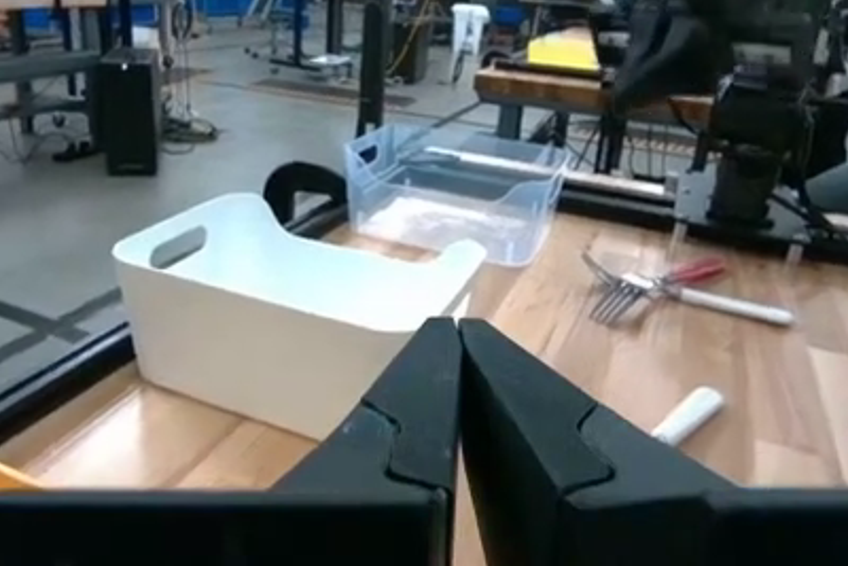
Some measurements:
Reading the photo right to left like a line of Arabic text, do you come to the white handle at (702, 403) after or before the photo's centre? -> Before.
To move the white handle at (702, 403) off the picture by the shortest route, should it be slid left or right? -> Right.
